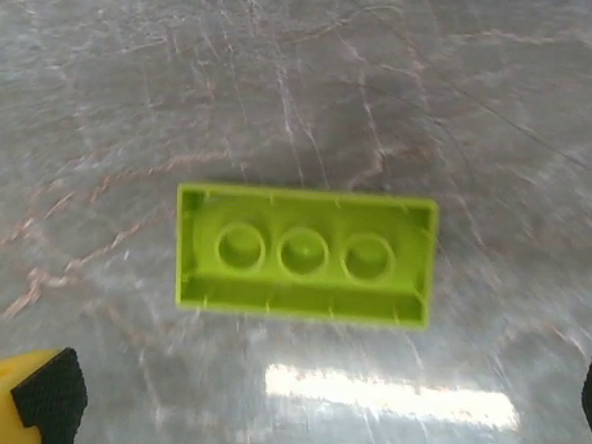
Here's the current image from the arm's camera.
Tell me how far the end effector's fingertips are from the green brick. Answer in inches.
1.5 inches.

